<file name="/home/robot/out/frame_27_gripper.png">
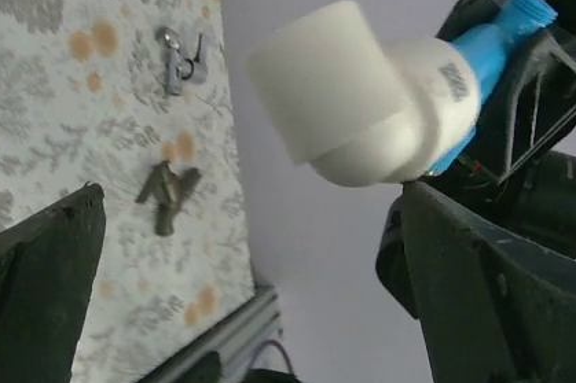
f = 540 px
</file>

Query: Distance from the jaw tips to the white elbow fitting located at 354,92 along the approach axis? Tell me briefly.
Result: 0.6 cm or so.
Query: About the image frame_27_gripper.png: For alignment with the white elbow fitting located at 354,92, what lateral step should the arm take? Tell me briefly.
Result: Approximately 2.4 cm to the right.
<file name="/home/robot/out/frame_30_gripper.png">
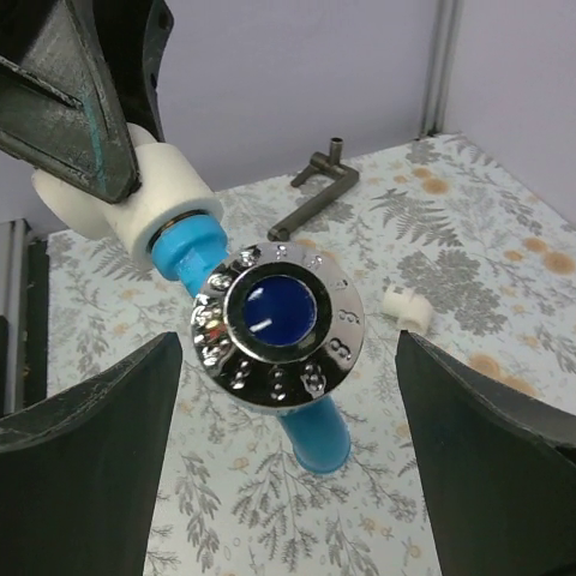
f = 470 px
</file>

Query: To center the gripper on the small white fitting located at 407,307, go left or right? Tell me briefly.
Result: Hmm, right.
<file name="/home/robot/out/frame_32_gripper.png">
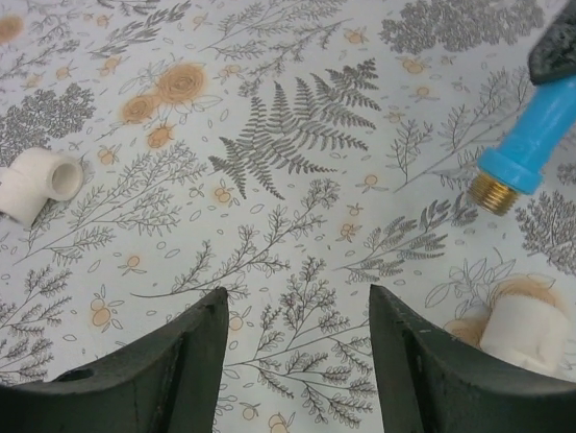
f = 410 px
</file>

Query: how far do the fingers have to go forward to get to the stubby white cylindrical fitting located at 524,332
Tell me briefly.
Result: 1.9 cm in the pointing direction.
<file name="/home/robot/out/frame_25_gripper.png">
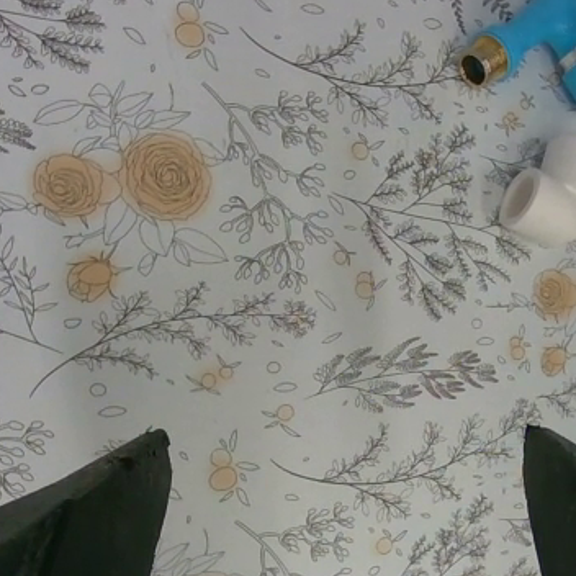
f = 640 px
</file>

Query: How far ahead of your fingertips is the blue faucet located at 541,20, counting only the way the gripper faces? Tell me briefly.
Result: 27.4 cm more.
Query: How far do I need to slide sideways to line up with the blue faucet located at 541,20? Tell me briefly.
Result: 10.2 cm to the right, roughly.
